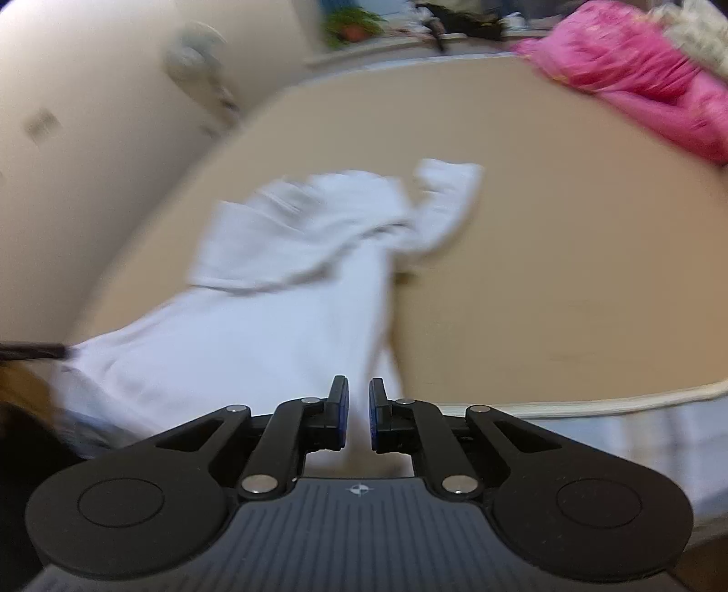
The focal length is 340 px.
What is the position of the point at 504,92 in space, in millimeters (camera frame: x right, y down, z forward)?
(387, -604, 764)

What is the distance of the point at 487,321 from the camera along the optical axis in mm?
365

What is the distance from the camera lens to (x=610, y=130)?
1.855ft

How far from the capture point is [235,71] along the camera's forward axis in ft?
6.062

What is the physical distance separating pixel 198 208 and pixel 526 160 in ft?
2.396

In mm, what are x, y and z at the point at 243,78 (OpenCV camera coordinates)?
(-872, -1621, 1902)

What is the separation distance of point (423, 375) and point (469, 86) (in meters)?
0.912

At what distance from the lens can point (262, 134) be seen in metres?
0.951

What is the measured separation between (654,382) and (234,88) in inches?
105.42

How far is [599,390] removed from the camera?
0.280 m

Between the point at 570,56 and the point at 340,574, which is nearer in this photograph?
the point at 340,574

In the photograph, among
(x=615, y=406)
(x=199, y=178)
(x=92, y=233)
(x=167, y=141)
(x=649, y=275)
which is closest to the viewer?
(x=615, y=406)

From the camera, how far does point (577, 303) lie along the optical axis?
0.344 meters

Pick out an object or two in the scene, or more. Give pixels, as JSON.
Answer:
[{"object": "garment", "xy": [282, 296]}]

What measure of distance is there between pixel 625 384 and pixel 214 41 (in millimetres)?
2430

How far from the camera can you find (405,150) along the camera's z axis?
642 millimetres

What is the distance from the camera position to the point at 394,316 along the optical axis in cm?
40.0

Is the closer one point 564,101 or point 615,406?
point 615,406
